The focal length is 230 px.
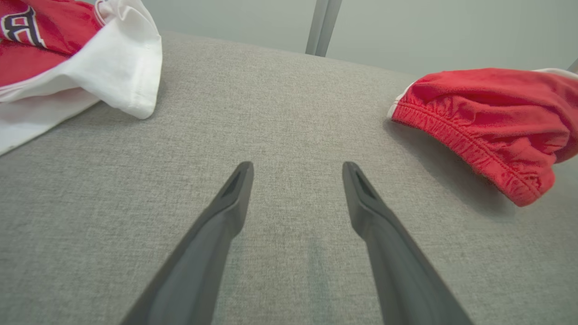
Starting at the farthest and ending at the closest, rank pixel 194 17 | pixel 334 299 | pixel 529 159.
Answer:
pixel 194 17, pixel 529 159, pixel 334 299

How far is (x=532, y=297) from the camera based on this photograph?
0.479 ft

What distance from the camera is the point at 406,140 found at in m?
0.226

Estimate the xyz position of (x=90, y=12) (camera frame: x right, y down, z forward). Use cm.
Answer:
(-19.3, -14.5, 20.4)

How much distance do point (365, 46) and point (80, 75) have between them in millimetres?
729

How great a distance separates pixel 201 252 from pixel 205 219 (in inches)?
0.46

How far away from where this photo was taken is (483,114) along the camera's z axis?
0.170 m

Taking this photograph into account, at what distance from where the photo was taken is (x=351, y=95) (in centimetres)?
27.4

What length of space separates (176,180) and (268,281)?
8.8cm

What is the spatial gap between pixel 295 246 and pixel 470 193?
167 millimetres

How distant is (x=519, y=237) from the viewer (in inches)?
6.87

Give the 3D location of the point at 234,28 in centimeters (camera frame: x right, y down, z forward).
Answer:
(-15.1, -37.3, 61.1)

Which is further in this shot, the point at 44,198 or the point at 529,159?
the point at 529,159

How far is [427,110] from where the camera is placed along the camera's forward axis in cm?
19.6

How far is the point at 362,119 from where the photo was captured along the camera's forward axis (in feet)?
0.782

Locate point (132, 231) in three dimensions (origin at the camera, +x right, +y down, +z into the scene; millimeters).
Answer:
(-89, 39, 127)

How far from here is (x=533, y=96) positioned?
0.519 feet

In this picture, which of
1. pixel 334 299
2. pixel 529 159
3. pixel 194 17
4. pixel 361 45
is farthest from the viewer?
pixel 361 45

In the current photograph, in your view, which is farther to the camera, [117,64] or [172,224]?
[117,64]

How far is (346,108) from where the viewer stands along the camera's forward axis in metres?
0.249

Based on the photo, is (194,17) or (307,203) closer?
(307,203)

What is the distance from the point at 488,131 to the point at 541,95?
0.165ft
